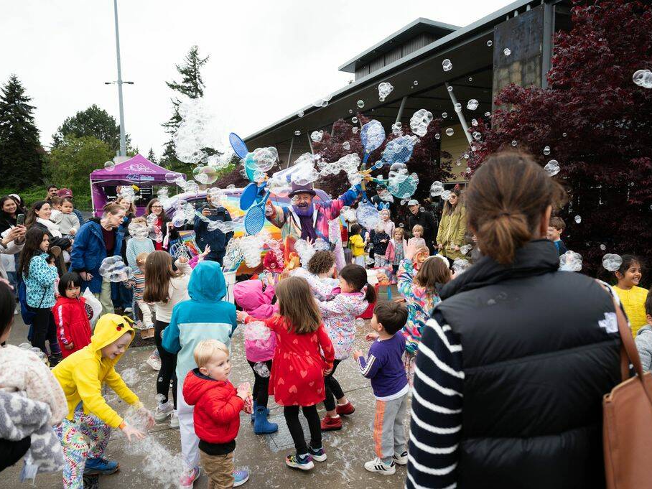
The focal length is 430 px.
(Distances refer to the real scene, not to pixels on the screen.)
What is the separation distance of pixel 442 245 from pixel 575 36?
3669 millimetres

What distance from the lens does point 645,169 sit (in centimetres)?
514

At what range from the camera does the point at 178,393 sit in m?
3.06

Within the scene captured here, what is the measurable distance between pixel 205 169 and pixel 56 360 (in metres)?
2.72

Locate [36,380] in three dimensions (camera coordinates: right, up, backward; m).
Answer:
(-1.16, -0.55, -1.76)

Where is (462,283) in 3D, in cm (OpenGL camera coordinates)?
(37, -10, -115)

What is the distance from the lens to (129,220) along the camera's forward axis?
21.4ft

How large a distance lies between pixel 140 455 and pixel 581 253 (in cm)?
575

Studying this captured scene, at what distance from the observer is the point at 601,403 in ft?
3.53

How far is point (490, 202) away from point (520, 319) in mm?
312

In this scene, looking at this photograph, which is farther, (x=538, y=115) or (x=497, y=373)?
(x=538, y=115)

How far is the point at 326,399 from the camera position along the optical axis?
3.42 meters

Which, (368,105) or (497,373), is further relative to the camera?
(368,105)

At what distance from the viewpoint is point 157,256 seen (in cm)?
381

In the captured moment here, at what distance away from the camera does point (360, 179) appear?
15.8 ft

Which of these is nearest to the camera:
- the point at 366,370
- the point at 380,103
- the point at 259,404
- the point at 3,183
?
the point at 366,370

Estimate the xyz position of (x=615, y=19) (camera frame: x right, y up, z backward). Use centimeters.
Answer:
(359, 279, -522)

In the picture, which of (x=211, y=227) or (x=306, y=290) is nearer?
(x=306, y=290)

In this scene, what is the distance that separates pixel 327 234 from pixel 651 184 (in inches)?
156

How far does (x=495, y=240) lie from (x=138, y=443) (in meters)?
3.20

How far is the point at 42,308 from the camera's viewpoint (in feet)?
14.9

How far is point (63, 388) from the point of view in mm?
2544

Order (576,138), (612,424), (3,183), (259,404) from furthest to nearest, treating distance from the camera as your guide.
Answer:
(3,183)
(576,138)
(259,404)
(612,424)
